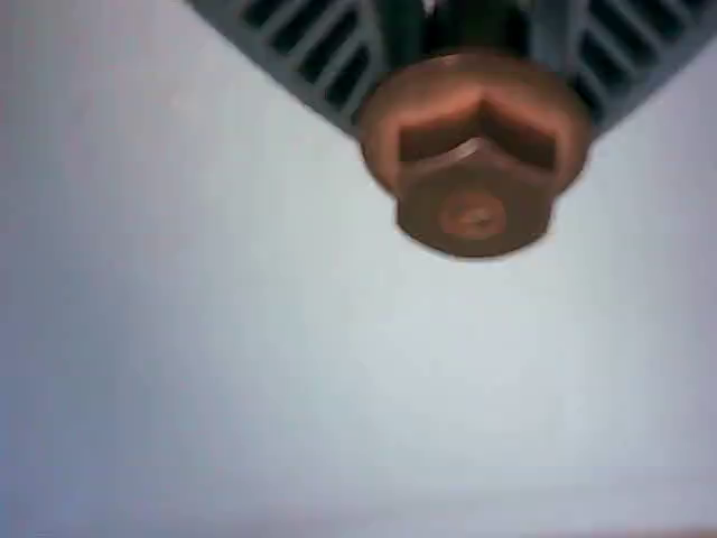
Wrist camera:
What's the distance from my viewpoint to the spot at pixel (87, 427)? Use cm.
Estimated at 25.9 centimetres.
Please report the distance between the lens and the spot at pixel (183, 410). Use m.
Maybe 0.261 metres.
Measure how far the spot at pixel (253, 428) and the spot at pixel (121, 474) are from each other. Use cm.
Looks like 6.8 centimetres.
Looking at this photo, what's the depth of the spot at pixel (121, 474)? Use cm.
It's about 25.5 centimetres away.
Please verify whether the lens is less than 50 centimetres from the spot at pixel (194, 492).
yes
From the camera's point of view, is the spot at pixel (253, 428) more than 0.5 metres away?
no
